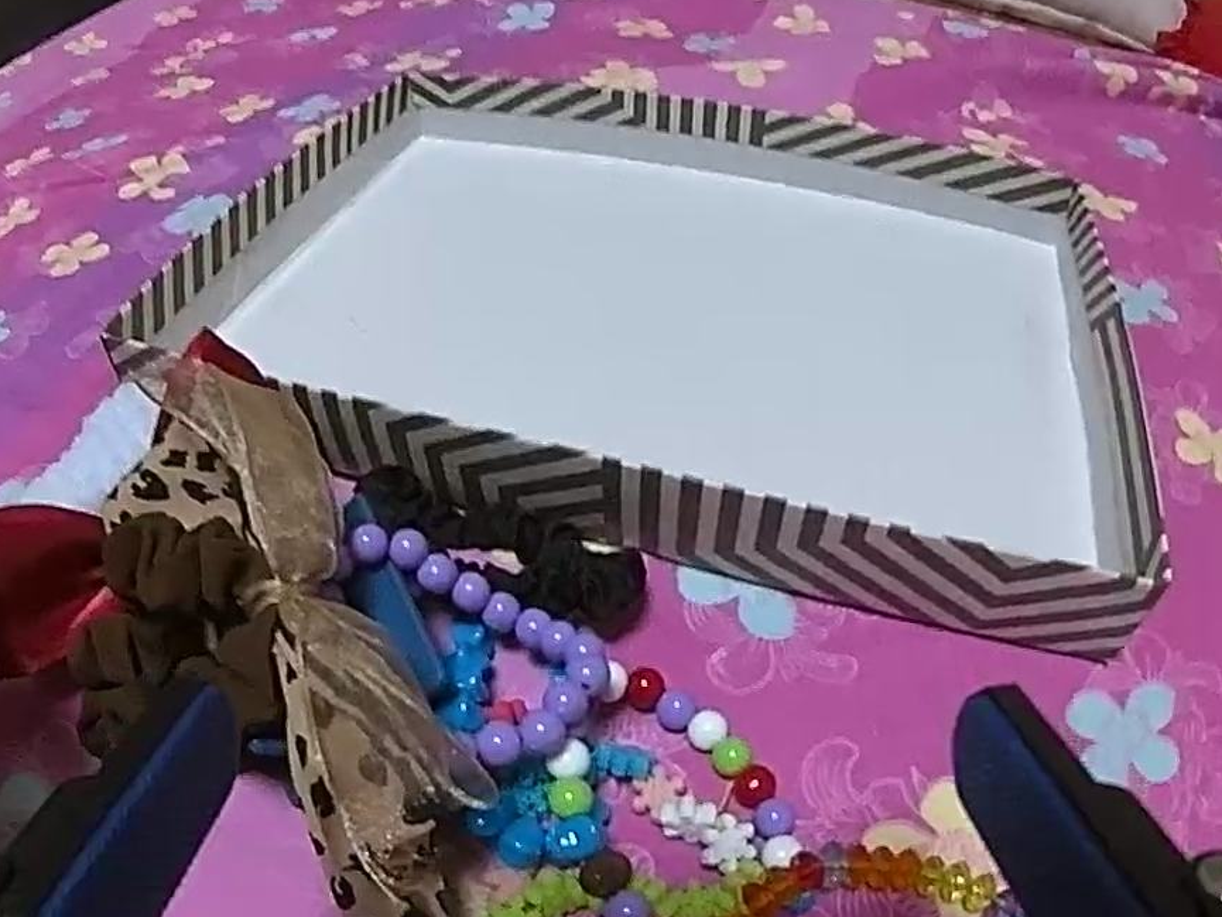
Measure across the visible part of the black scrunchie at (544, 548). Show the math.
Real size ≈ 8.0 cm
Edges: (358, 487), (642, 603)
Size in the image = √((642 - 358)² + (603 - 487)²) = 307 px
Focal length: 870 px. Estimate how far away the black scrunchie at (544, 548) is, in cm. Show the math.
Distance = focal length × real size / size in the image = 870 × 8.0 / 307 = 22.7 cm
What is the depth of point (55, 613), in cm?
19.6
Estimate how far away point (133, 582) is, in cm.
17.1
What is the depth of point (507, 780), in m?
0.177
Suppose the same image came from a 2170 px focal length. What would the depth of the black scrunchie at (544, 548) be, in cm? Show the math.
Distance = focal length × real size / size in the image = 2170 × 8.0 / 307 = 56.5 cm
